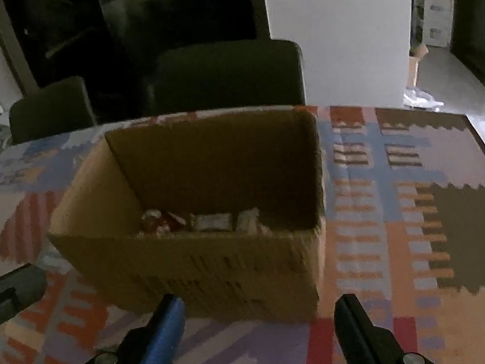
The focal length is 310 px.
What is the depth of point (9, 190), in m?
0.570
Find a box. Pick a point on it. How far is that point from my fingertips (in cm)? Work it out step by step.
Where the fingertips would meet: pixel (262, 301), depth ≈ 12.9 cm
Box: pixel (233, 163), depth ≈ 32.8 cm
Ahead = object depth − fingertip depth = 32.8 − 12.9 = 19.9 cm
Right of the fingertips ≈ -2.9 cm
Down from the fingertips ≈ -9.3 cm
Distance = √(ahead² + right² + down²) = √(19.9² + (-2.9)² + (-9.3)²) = 22.2 cm
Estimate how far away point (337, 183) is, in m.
0.420
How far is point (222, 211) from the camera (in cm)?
38.9
